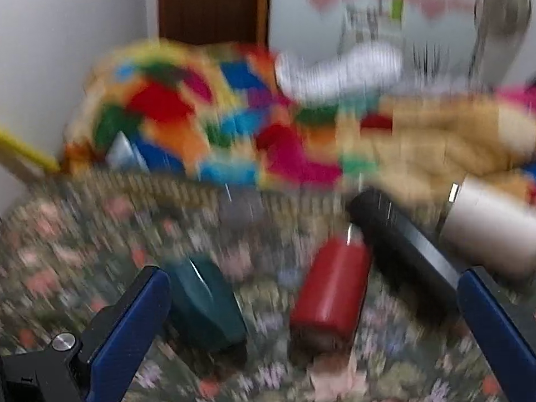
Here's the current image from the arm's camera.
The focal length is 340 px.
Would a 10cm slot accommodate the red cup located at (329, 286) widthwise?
yes
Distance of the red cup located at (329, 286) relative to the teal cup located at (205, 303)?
11.4cm
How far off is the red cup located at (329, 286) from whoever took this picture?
30.2cm
